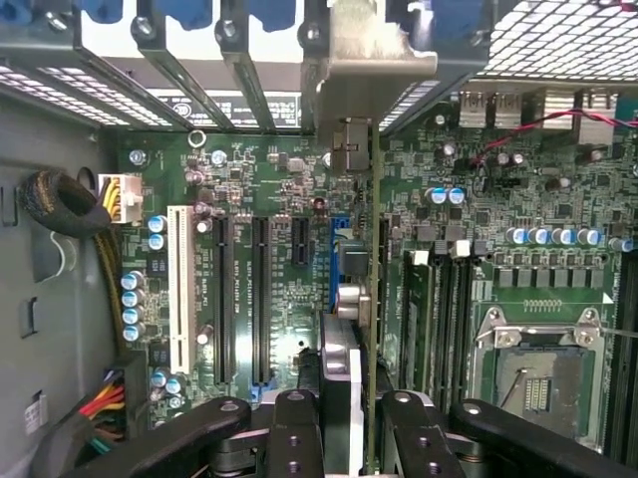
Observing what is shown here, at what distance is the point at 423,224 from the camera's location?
212 millimetres

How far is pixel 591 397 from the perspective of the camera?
0.224 metres

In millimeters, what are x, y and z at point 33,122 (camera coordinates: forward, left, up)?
(148, 108, 46)

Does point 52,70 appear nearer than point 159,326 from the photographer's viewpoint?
Yes

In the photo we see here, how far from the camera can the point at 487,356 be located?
22.0cm

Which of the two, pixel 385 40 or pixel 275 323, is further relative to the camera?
pixel 275 323

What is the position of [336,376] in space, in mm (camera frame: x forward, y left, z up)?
(116, -5, -40)

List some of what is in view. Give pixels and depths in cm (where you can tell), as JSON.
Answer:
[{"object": "gpu", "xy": [371, 299]}, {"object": "green motherboard", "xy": [279, 199], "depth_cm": 20.7}]

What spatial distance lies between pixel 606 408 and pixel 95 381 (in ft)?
0.924

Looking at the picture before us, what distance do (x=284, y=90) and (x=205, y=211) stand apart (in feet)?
0.282

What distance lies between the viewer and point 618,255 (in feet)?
0.714

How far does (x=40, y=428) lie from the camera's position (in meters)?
0.156

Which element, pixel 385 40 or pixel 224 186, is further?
pixel 224 186

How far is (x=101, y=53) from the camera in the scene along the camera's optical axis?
0.100 m

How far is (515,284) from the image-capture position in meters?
0.211

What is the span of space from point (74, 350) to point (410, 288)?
6.47 inches

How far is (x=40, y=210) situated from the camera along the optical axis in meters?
0.140

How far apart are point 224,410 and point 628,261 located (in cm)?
23.2
